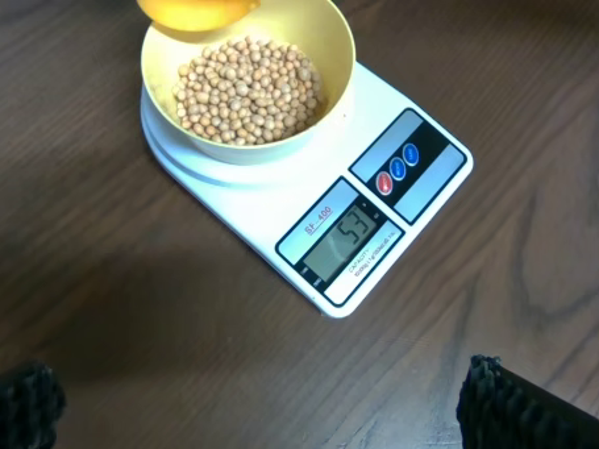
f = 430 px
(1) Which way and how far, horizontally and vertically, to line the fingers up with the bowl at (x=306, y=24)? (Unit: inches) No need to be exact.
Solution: It needs 1 inch to the right and 3 inches up.
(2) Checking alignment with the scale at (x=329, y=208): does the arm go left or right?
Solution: I'd say right.
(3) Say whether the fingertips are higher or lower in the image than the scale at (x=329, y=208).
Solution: The fingertips are lower in the image.
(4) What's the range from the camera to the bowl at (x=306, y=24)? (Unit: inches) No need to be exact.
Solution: I'd estimate 10 inches.
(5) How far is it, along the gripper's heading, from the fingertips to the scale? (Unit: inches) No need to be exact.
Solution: Looks like 7 inches.
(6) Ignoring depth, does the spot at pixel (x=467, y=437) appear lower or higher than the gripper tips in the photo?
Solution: The spot at pixel (x=467, y=437) is lower in the photo.
